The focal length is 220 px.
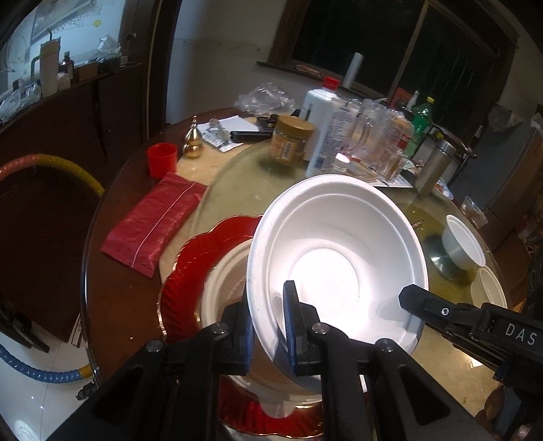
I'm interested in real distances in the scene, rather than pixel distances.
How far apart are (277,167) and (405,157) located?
332mm

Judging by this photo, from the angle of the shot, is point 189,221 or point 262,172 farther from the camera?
point 262,172

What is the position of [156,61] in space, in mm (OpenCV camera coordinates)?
(-759, -1074, 1000)

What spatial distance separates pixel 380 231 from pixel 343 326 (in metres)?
0.073

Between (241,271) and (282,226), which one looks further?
(241,271)

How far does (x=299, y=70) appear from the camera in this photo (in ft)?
4.008

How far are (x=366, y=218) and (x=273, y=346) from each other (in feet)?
0.356

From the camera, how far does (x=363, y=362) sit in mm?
64

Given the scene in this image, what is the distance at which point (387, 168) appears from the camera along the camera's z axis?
19.02 inches

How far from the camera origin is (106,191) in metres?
0.281

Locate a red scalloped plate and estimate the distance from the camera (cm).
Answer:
[199, 259], 16.2 cm

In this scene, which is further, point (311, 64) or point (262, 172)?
point (311, 64)

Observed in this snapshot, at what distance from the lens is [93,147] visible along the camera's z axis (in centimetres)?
73.7

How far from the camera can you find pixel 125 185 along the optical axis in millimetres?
300

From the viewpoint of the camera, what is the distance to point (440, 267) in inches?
12.79

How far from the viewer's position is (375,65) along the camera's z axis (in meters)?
1.147

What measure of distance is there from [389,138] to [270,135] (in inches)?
11.70

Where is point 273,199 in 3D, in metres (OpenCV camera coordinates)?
(0.003, -0.034, 0.359)

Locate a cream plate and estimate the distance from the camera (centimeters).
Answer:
(222, 291), 14.8 centimeters
